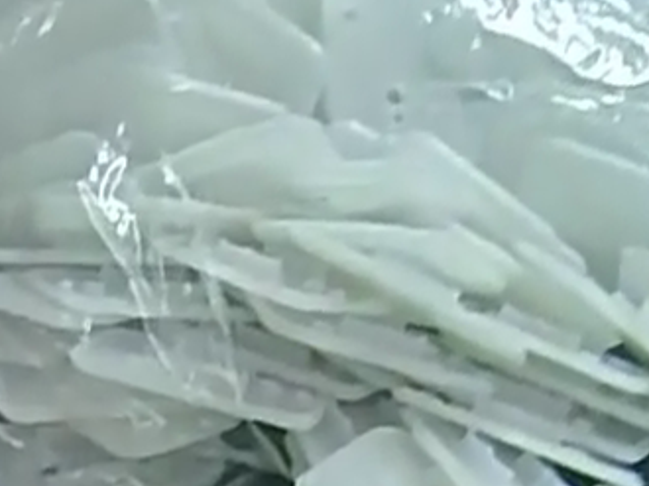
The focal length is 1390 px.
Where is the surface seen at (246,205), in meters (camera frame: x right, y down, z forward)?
(-0.022, -0.011, 0.393)

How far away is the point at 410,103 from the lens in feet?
1.371

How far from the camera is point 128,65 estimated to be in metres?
0.404

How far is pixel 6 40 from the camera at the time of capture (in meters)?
0.436

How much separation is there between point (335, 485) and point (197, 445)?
0.045 metres

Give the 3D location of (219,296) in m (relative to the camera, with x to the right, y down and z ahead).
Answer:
(-0.029, 0.015, 0.386)

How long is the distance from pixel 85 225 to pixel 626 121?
15.8 cm

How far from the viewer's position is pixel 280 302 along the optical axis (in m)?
0.359

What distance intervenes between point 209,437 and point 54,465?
0.045 metres

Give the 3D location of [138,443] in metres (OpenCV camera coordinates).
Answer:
(-0.049, 0.053, 0.370)

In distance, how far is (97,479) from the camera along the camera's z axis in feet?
1.224

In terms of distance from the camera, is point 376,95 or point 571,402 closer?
point 571,402

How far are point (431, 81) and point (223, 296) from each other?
0.297 feet

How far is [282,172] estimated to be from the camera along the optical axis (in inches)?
15.56

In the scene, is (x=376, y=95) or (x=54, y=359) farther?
(x=376, y=95)

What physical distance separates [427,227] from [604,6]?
9.5 cm

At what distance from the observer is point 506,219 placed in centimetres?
38.6

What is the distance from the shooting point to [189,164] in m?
0.397

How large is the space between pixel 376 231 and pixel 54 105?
0.102 metres

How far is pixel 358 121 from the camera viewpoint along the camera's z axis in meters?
0.416
